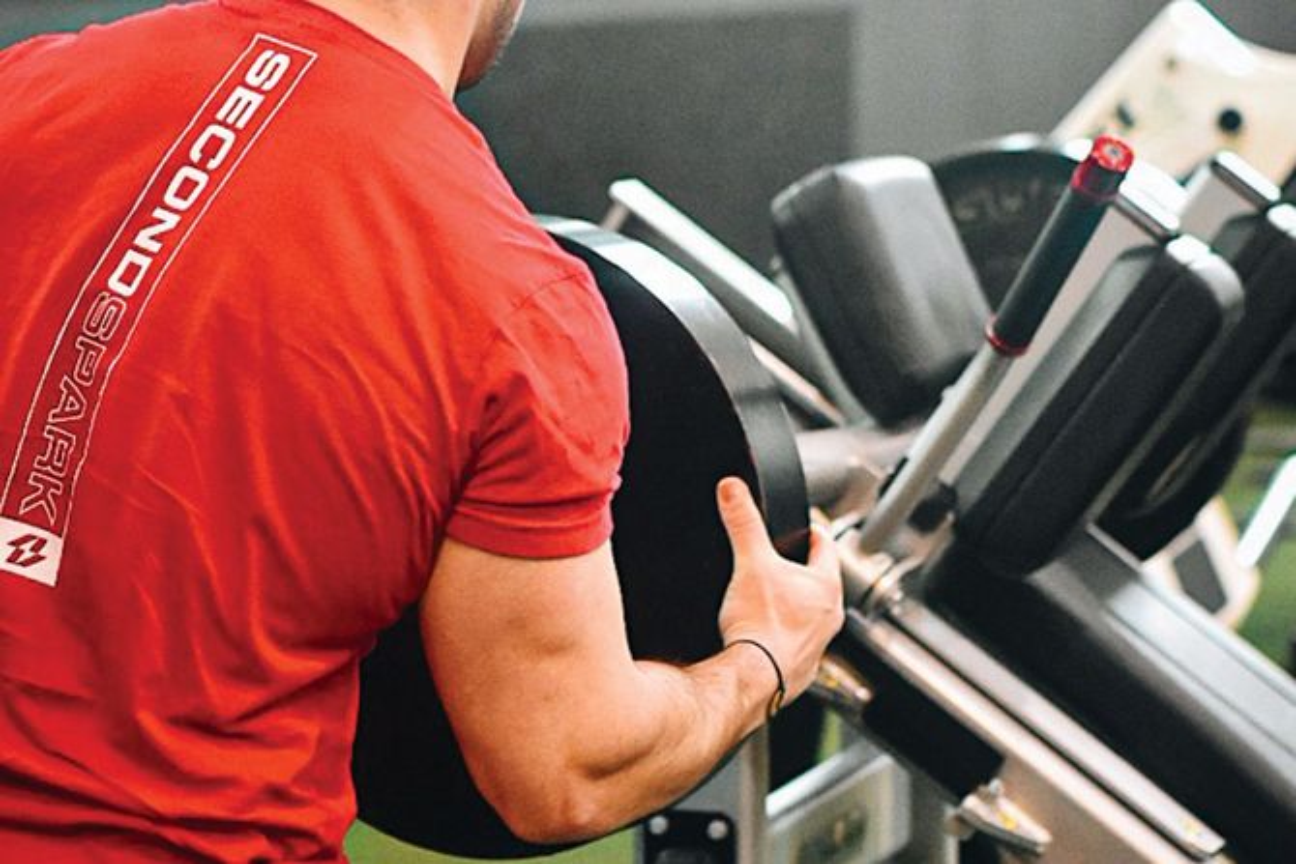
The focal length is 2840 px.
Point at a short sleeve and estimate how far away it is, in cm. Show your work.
Pixel: (548, 430)
Endpoints: (523, 555), (577, 277)
Size in pixels = sqrt((577 - 523)^2 + (555 - 277)^2) = 283 px
Real size ≈ 19.0 cm
Depth = focal length * real size / size in pixels = 2840 * 19.0 / 283 = 190.7 cm
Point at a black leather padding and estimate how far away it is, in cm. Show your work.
Pixel: (1095, 401)
Endpoints: (983, 559), (1207, 250)
Size in pixels = sqrt((1207 - 983)^2 + (559 - 250)^2) = 382 px
Real size ≈ 34.2 cm
Depth = focal length * real size / size in pixels = 2840 * 34.2 / 382 = 254.3 cm
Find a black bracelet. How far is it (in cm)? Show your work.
Pixel: (776, 673)
Endpoints: (751, 640), (782, 706)
Size in pixels = sqrt((782 - 751)^2 + (706 - 640)^2) = 73 px
Real size ≈ 5.7 cm
Depth = focal length * real size / size in pixels = 2840 * 5.7 / 73 = 221.8 cm
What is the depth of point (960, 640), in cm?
259.8
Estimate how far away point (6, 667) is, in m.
1.951
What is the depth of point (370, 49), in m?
1.957
